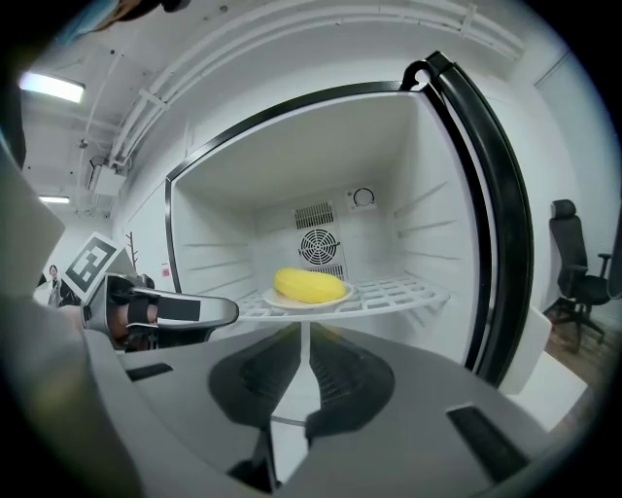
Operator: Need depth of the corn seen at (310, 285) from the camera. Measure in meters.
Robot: 0.185m.
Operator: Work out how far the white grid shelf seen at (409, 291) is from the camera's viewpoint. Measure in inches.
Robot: 7.2in.
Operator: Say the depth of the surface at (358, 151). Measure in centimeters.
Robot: 20.1cm.
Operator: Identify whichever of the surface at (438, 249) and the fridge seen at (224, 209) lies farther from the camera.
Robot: The fridge seen at (224, 209).
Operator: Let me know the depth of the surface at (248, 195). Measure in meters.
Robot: 0.293m.
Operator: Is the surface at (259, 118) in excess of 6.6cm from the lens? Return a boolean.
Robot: True
